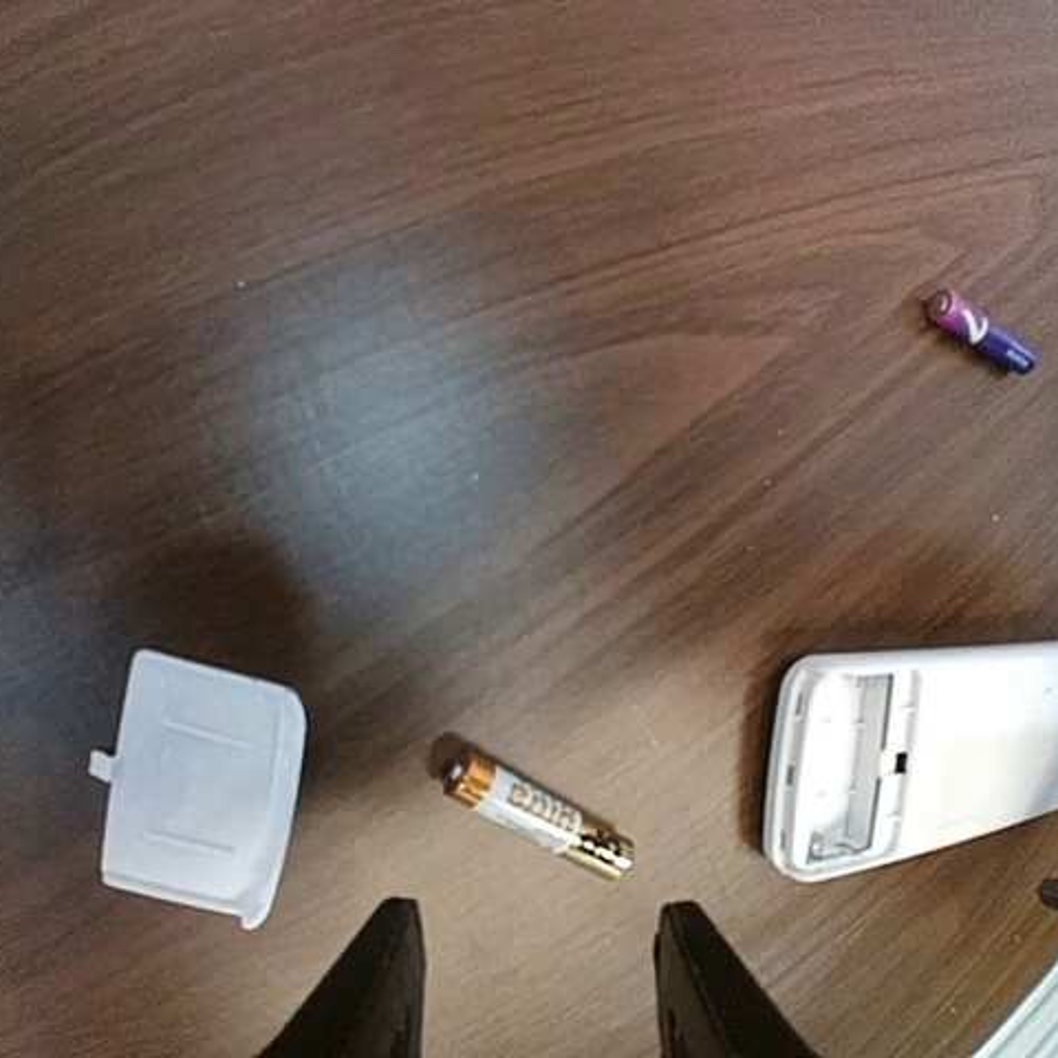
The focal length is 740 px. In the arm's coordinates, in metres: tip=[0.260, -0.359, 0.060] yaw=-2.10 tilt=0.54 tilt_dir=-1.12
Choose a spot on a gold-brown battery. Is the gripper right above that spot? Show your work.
Gold-brown battery: pixel (477, 781)
Spot straight below the gripper: (456, 814)
Offset right in the picture ≈ 0.002 m
Offset up in the picture ≈ 0.010 m
Picture right, in the arm's axes = (cos(yaw), sin(yaw)) = (cos(-2.10), sin(-2.10)) = (-0.505, -0.863)
Picture up, in the arm's axes = (-sin(yaw), cos(yaw)) = (0.863, -0.505)
Move = offset right × picture right + offset up × picture up = 0.002 × (-0.505, -0.863) + 0.010 × (0.863, -0.505) = (0.008, -0.007) m
Target = tip + move = (0.260, -0.359) + (0.008, -0.007) = (0.268, -0.366) m
Distance to move = √(0.008² + (-0.007)²) = 0.011 m
Lined up (within 0.02 m)? 0.011 < 0.02, so yes
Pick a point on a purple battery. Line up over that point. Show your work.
Purple battery: pixel (951, 314)
Spot straight below the gripper: (456, 814)
Offset right in the picture ≈ 0.132 m
Offset up in the picture ≈ 0.120 m
Picture right, in the arm's axes = (cos(yaw), sin(yaw)) = (cos(-2.10), sin(-2.10)) = (-0.505, -0.863)
Picture up, in the arm's axes = (-sin(yaw), cos(yaw)) = (0.863, -0.505)
Move = offset right × picture right + offset up × picture up = 0.132 × (-0.505, -0.863) + 0.120 × (0.863, -0.505) = (0.037, -0.175) m
Target = tip + move = (0.260, -0.359) + (0.037, -0.175) = (0.297, -0.534) m
Distance to move = √(0.037² + (-0.175)²) = 0.179 m
Lined up before the move (within 0.02 m)? 0.179 ≥ 0.02, so no
